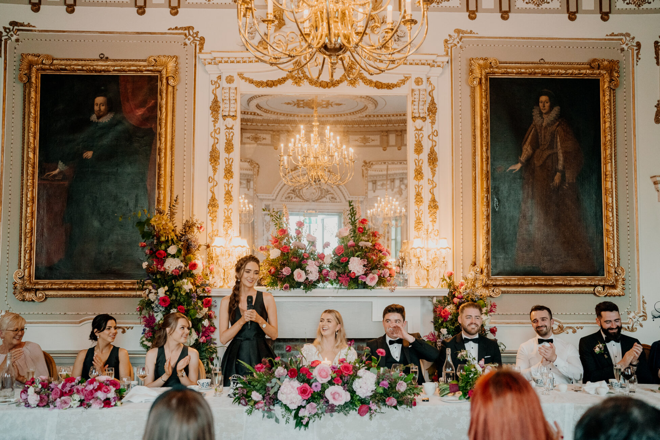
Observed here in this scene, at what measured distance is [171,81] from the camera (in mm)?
6562

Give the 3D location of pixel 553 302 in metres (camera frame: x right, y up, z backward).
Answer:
(2.61, -0.96, -6.53)

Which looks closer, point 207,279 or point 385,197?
point 207,279

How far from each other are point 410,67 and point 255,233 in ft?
9.74

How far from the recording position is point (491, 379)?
1922mm

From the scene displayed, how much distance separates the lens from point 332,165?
7.86 meters

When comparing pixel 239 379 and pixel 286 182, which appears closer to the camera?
pixel 239 379

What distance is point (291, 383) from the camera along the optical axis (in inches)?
133

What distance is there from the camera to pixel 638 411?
155 centimetres

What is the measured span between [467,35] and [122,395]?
5.47m

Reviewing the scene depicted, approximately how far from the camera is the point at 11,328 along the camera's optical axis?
4.83m

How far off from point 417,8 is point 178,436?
609 centimetres

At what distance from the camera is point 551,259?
652 centimetres

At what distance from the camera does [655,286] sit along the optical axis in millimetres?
6520

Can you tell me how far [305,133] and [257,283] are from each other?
256 centimetres

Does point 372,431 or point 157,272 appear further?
point 157,272

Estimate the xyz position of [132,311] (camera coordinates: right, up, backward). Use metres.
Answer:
(-2.26, -1.04, -6.39)

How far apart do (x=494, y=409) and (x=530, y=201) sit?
16.8 feet

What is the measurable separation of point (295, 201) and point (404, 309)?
2.54 metres

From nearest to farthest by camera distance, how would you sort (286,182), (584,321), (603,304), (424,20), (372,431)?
1. (372,431)
2. (424,20)
3. (603,304)
4. (584,321)
5. (286,182)

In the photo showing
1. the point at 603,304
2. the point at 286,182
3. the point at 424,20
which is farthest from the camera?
the point at 286,182

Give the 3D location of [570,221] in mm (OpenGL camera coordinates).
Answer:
(2824, -22, -6562)

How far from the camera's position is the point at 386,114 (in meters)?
7.28
